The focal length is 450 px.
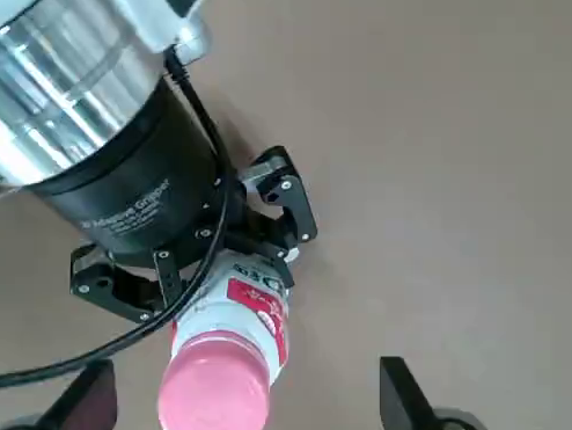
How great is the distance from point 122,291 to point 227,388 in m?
0.111

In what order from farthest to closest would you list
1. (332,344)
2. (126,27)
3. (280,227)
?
(332,344)
(280,227)
(126,27)

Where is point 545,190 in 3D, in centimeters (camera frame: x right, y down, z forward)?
(21.1, -2.0, 36.6)

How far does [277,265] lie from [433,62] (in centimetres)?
21.0

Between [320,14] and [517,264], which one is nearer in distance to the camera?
[320,14]

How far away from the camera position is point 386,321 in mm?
369

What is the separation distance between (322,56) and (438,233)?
0.554 ft

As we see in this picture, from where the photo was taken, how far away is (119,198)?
0.592ft

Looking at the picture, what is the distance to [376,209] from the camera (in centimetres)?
36.0

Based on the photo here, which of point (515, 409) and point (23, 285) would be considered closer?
point (23, 285)

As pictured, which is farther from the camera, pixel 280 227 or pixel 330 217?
pixel 330 217

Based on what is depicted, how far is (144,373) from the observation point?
0.363 metres

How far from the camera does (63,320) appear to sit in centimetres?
35.6

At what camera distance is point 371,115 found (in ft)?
1.160

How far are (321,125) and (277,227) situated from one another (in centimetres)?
11.5

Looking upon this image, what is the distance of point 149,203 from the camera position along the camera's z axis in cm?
19.0

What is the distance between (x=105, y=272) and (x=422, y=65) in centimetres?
27.7

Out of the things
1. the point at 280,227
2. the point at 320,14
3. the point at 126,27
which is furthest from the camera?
the point at 320,14

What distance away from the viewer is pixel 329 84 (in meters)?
0.350

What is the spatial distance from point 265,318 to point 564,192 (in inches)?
11.38

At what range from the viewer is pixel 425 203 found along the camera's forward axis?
1.187 feet

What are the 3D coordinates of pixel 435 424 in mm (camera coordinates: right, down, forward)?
(33, 46, 100)

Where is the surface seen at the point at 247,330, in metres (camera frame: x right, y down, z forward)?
(-0.017, 0.050, 0.195)
